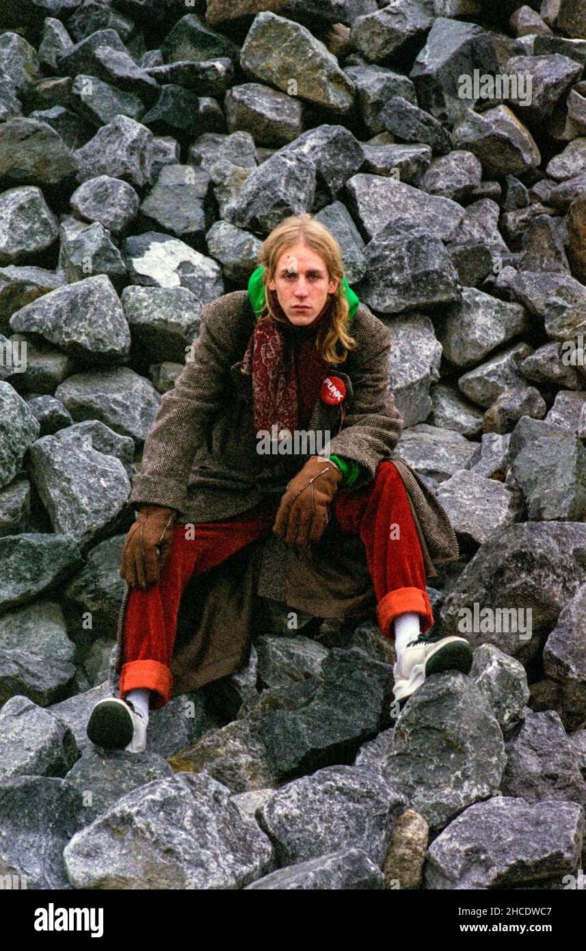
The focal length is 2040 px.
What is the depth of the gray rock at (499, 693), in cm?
707.4
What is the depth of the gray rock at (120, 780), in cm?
629.3
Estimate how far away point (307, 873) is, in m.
5.301
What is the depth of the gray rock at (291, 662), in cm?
777.0
